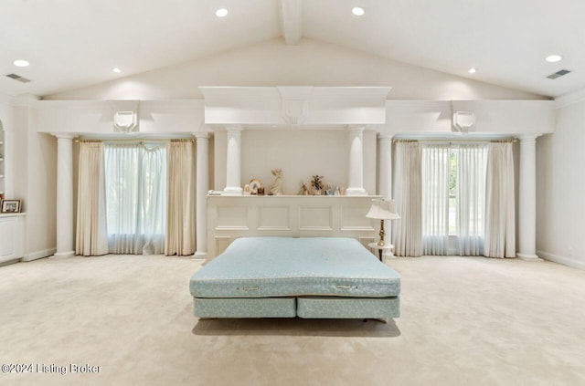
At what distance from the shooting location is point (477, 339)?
2.26m

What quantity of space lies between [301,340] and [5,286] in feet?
12.0

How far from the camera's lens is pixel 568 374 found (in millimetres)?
1827

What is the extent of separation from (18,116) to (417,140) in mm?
6535

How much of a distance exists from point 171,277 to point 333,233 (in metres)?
2.31

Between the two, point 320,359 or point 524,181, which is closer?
point 320,359

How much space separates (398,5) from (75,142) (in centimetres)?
558

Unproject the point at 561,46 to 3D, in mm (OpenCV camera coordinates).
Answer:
(3160, -1728, 3395)

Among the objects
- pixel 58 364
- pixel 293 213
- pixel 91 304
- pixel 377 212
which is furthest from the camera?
pixel 293 213

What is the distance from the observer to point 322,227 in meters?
4.33

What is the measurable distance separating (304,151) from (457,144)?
2734 mm

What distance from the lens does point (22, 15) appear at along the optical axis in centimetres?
304

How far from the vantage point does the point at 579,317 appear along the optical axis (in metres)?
2.65

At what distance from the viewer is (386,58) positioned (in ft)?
15.7

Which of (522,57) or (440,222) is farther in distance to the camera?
(440,222)

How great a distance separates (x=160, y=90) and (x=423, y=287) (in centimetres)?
490

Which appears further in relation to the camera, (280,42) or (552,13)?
(280,42)

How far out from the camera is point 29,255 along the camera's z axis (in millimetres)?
4578

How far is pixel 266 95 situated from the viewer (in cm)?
429

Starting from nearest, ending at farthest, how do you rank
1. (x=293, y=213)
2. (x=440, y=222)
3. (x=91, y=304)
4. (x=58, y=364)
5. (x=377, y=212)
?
(x=58, y=364)
(x=91, y=304)
(x=377, y=212)
(x=293, y=213)
(x=440, y=222)

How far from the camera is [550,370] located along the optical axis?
6.11 feet

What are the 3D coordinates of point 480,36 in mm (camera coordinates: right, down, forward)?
(2352, -1957, 3621)

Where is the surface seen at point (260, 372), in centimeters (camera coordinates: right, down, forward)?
(-20, 114, 183)
